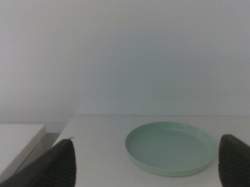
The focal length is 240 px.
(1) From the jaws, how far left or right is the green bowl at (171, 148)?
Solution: 6.4 cm to the right.
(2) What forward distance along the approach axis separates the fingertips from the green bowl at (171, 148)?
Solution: Approximately 32.6 cm.
